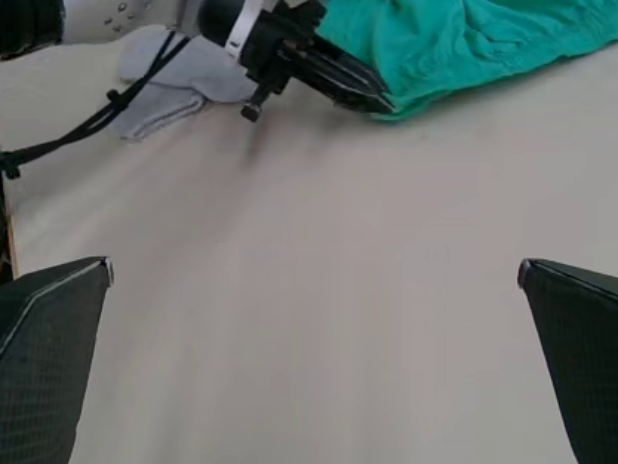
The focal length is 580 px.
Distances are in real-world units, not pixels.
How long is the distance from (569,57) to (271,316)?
294 millimetres

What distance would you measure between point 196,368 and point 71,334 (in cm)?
21.5

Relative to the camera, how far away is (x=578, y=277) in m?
0.09

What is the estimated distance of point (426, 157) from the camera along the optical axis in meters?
0.38

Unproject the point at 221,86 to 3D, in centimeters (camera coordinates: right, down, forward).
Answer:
(-7.3, -12.1, 47.9)

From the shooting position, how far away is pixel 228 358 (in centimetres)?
29.2

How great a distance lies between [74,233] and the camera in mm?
393

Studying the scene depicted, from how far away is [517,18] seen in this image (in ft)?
1.43

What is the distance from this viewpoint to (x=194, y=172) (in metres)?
0.42

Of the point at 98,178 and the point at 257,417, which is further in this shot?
the point at 98,178

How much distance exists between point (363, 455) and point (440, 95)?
0.857 feet

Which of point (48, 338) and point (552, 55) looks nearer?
point (48, 338)

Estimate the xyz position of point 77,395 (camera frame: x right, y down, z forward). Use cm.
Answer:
(-3.5, 2.5, 8.6)

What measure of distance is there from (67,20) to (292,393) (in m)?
0.25

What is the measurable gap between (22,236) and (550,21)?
41.5 centimetres

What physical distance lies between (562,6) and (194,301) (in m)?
0.35

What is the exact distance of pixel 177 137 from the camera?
1.499 ft

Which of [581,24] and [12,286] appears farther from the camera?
[581,24]

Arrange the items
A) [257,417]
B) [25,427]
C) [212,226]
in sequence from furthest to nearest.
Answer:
[212,226], [257,417], [25,427]

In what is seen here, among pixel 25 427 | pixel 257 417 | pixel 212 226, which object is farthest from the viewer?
pixel 212 226

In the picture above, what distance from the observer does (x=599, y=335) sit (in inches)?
3.18

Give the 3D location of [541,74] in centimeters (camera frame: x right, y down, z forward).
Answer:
(16.5, -11.2, 41.3)

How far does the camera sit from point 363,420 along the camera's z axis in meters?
0.25
